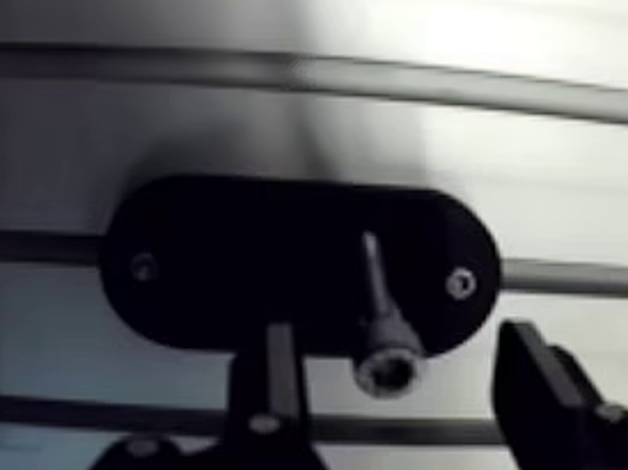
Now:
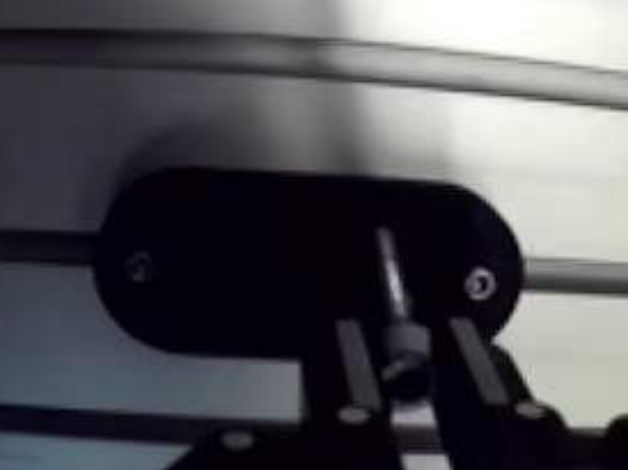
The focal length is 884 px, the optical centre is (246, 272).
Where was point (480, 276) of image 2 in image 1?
[461, 276]
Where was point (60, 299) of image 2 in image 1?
[67, 297]
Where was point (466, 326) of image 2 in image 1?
moved
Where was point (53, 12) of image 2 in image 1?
[56, 29]
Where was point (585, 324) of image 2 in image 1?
[556, 323]
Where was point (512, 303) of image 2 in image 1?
[490, 302]
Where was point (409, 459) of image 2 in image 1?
[389, 451]
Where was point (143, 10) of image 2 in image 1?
[139, 28]
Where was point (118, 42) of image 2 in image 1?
[116, 57]
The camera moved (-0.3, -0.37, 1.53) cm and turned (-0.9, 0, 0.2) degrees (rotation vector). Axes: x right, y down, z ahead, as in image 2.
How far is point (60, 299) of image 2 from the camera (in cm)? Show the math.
Same point in image 1: (67, 297)
Lens distortion: small
Corrected for the turn = (67, 297) rotated by (0.9, 0, -0.2) degrees = (67, 284)
Shift in y = 284 - 299 = -15 px
Pixels from centre = 284 - 272 = 12 px
Depth = (focal length * move down - pixels from centre * move ahead) / shift = (884 * (-0.37) - 12 * 1.53) / (-15) = (-327.08 - 18.36) / (-15) = -345.44 / (-15) = 23.0 cm
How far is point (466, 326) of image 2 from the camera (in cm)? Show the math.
Same point in image 1: it moved, so can't triangulate
Depth ~ 17.2 cm
